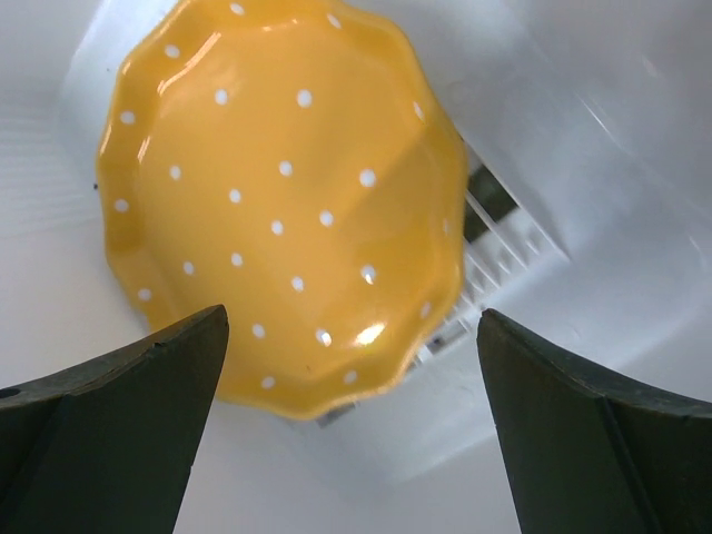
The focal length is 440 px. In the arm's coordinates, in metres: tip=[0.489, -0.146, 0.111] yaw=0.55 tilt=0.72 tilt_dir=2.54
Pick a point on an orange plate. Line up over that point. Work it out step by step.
Orange plate: at (283, 169)
Spot straight below the gripper: (388, 284)
Offset right in the image ≈ -0.052 m
Offset up in the image ≈ 0.049 m
Image right, in the arm's axes = (cos(yaw), sin(yaw)) = (cos(0.55), sin(0.55)) = (0.853, 0.523)
Image up, in the arm's axes = (-sin(yaw), cos(yaw)) = (-0.523, 0.853)
Move = offset right * image right + offset up * image up = -0.052 * (0.853, 0.523) + 0.049 * (-0.523, 0.853) = (-0.070, 0.015) m
New position = tip + move = (0.489, -0.146) + (-0.070, 0.015) = (0.419, -0.131) m
Distance to move = sqrt((-0.070)^2 + 0.015^2) = 0.072 m
Lined up before the move (within 0.02 m)? 0.072 >= 0.02, so no
